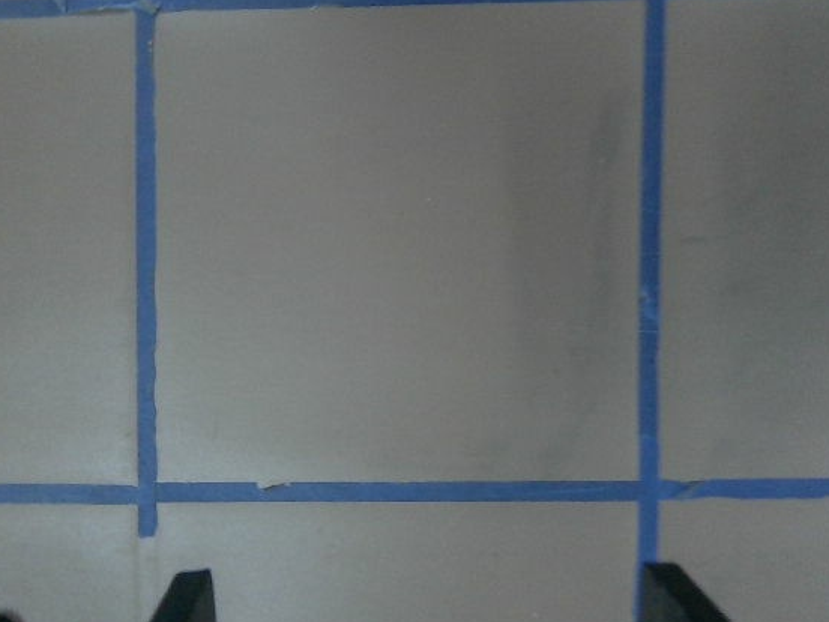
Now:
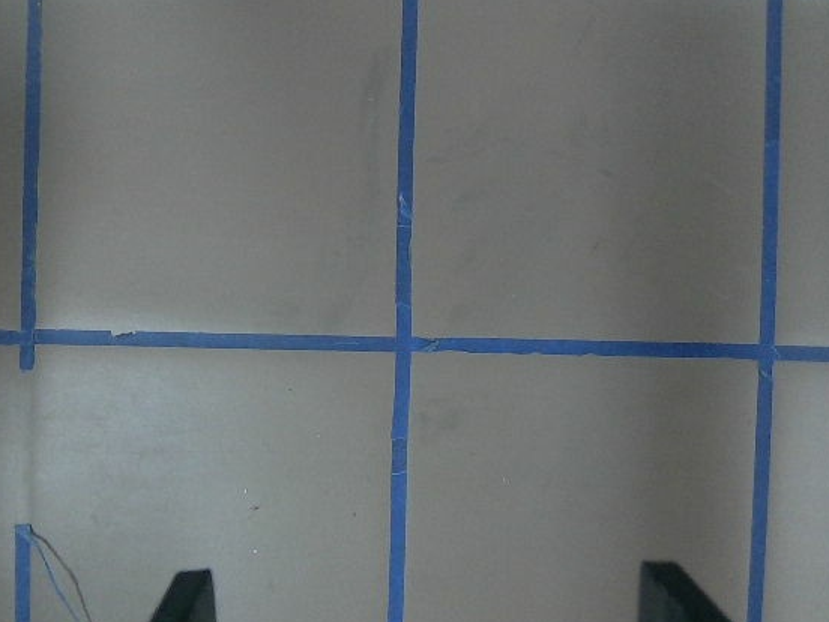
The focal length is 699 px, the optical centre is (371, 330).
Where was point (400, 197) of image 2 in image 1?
[643, 293]
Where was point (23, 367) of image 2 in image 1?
[142, 533]
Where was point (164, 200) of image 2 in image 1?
[323, 307]
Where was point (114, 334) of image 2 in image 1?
[262, 486]
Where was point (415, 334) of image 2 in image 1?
[664, 476]
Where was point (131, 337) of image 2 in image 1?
[283, 490]
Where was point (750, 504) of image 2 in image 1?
out of view
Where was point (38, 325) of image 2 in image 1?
[160, 478]
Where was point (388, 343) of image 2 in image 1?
[628, 489]
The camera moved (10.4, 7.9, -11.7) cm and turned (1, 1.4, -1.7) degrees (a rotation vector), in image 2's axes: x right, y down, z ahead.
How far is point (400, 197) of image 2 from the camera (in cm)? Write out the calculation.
Same point in image 1: (643, 293)
Lens distortion: small
With the camera's turn undone = (643, 293) rotated by (-1, -1.4, 1.7) degrees = (624, 313)
Shift in x = 624 − 400 = 224 px
Pixels from centre = 624 − 371 = 253 px
Depth = (focal length × move right − pixels from centre × move ahead) / shift = (699 × 10.4 − 253 × (-11.7)) / 224 = (7269.6 − (-2960.1)) / 224 = 10229.7 / 224 = 45.7 cm
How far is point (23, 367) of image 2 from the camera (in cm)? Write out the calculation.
Same point in image 1: (142, 533)
Lens distortion: small
With the camera's turn undone = (142, 533) rotated by (-1, -1.4, 1.7) degrees = (115, 541)
Shift in y = 541 − 367 = 174 px
Pixels from centre = 541 − 330 = 211 px
Depth = (focal length × move down − pixels from centre × move ahead) / shift = (699 × 7.9 − 211 × (-11.7)) / 174 = (5522.1 − (-2468.7)) / 174 = 7990.8 / 174 = 45.9 cm
